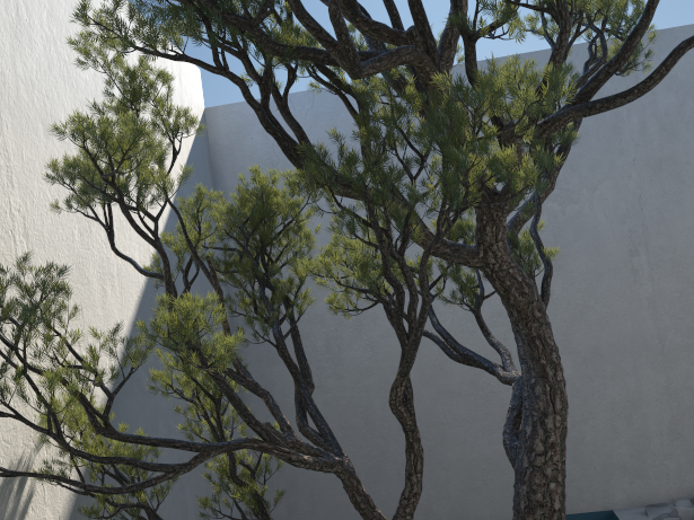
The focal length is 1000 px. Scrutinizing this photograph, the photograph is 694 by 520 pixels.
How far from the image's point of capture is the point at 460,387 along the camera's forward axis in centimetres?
596

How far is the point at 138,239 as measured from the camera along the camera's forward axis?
4.76m

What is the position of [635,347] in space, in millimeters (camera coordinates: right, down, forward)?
(1688, 516, 5833)

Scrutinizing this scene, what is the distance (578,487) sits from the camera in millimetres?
5807

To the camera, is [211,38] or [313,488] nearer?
[211,38]

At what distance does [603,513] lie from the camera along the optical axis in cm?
577

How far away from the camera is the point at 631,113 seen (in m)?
5.96

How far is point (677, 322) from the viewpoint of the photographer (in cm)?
581

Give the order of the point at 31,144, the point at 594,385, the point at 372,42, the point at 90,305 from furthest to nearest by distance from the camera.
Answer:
the point at 594,385 > the point at 90,305 > the point at 31,144 > the point at 372,42

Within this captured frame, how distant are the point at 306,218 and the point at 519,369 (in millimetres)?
2474

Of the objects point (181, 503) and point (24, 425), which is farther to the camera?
point (181, 503)

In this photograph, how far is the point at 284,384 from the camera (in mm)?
6124

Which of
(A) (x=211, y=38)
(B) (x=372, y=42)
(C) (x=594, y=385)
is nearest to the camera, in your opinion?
(A) (x=211, y=38)

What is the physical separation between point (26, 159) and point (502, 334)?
3.19 m

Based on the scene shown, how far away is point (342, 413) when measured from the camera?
19.9 ft

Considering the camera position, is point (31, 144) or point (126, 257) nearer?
point (126, 257)

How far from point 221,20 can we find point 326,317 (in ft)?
12.2

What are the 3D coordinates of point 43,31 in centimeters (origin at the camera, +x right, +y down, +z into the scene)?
(-121, -91, 404)

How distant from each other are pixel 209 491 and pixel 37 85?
2.38 meters

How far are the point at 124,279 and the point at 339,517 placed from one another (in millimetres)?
2315

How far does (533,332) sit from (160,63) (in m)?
3.22

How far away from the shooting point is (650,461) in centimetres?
576

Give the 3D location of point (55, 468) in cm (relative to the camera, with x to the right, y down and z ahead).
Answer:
(-104, 75, 353)
